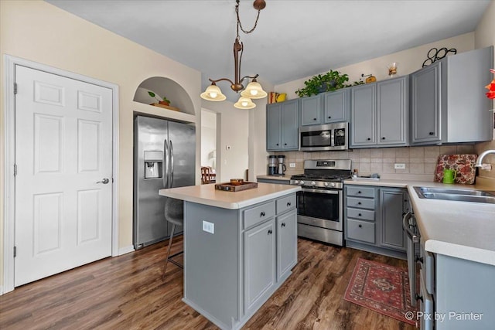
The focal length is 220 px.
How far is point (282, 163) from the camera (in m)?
4.168
